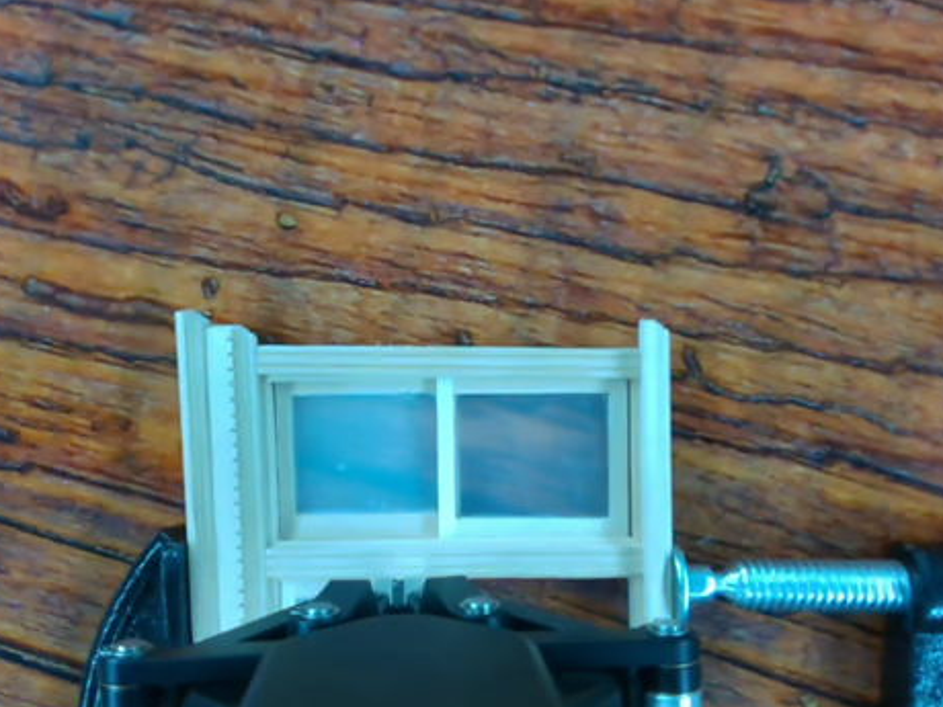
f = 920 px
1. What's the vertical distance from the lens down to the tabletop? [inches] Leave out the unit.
11.7
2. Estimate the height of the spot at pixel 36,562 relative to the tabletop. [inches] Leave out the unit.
0.0
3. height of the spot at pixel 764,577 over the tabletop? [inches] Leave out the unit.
0.8
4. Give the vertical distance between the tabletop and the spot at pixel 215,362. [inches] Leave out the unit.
0.8
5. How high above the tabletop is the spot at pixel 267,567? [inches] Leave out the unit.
0.6
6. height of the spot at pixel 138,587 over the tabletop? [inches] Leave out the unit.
0.8
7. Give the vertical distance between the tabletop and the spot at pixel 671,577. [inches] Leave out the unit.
0.9
